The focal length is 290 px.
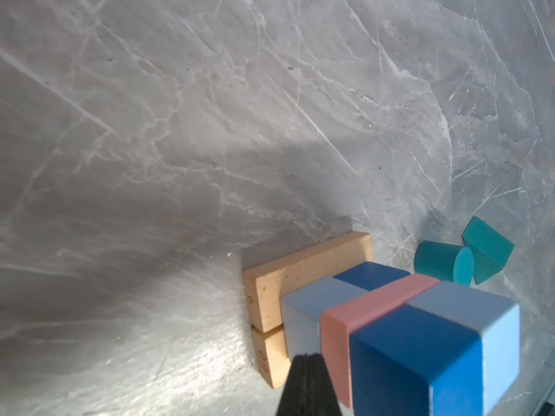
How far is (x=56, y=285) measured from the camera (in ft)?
0.36

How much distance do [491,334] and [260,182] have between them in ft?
0.36

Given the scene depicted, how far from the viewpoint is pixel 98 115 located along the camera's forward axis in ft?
0.37

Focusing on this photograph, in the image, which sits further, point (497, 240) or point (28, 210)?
point (497, 240)

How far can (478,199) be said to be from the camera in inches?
10.26

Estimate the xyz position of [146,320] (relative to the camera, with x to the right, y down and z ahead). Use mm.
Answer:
(-51, 42, 123)

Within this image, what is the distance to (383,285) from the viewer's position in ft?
0.42

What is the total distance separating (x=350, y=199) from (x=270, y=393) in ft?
0.36

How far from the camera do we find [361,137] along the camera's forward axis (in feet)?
0.58

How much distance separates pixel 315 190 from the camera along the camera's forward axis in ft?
0.53

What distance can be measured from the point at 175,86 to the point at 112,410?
12.0 cm

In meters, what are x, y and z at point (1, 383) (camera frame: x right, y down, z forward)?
(-0.087, 0.052, 0.103)

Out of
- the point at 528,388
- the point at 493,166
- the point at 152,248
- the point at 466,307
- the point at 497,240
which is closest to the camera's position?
the point at 466,307

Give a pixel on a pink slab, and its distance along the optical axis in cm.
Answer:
(376, 306), 10.8 cm

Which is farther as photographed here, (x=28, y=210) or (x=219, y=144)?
(x=219, y=144)

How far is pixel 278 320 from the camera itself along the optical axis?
13.6 centimetres

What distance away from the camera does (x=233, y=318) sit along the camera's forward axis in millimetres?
141

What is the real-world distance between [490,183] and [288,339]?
10.34 inches
